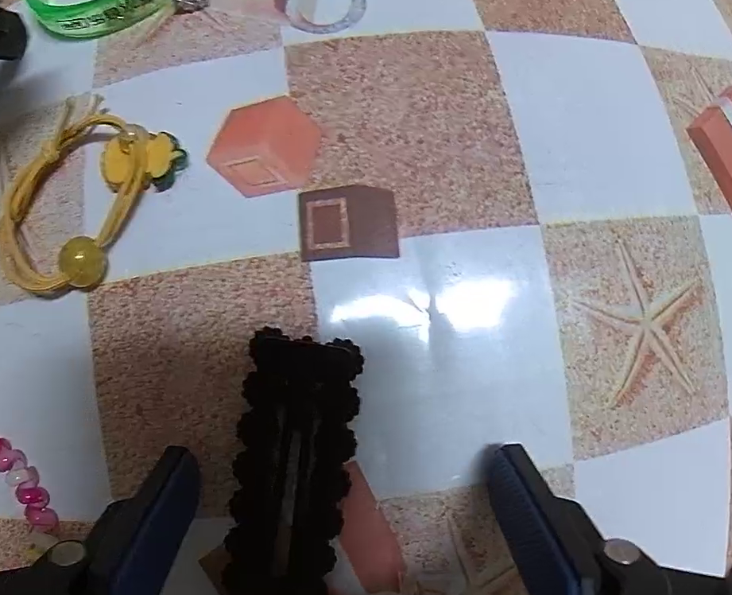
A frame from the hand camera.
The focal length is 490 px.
<question>Is the point at <448, 39> more than 3 in from where the picture was taken?</question>
<answer>yes</answer>
<question>What depth would a depth sensor at the camera report for the point at <122, 200>, in inches? Answer in a sentence.</question>
<answer>From the viewpoint of this photo, the point at <122, 200> is 4.7 in away.</answer>
<question>Could you estimate how far the point at <94, 4> is from the camera, in inches? Answer in a sentence.</question>
<answer>The point at <94, 4> lies at roughly 4.8 in from the camera.</answer>
<question>Can you tell how far the point at <687, 227> is from the camera, in inches? Answer in a sentence.</question>
<answer>As far as I can tell, the point at <687, 227> is 5.3 in from the camera.</answer>
<question>The point at <458, 95> — depth, in inches? Answer in a sentence.</question>
<answer>The point at <458, 95> appears at a camera distance of 5.4 in.</answer>
<question>In the actual world, the point at <689, 177> is how far from the point at <687, 227>, in inches? Answer in a sentence.</question>
<answer>The Euclidean distance from the point at <689, 177> to the point at <687, 227> measures 0.7 in.</answer>
<question>What's the depth of the point at <490, 59> in this frame, in inches? Answer in a sentence.</question>
<answer>The point at <490, 59> has a depth from the camera of 5.5 in.</answer>
